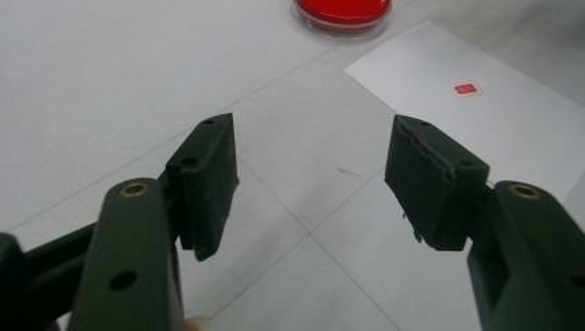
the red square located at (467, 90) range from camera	21 centimetres.
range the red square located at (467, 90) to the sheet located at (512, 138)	4 centimetres.
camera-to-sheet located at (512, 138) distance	18 centimetres.
